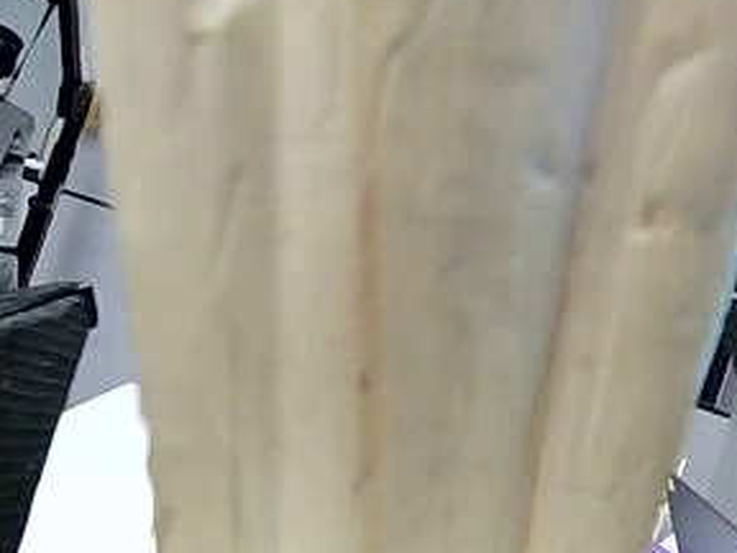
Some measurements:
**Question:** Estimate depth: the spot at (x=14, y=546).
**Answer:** 88mm

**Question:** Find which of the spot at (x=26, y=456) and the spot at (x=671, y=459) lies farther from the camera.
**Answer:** the spot at (x=26, y=456)

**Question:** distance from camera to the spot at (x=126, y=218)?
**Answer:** 57mm

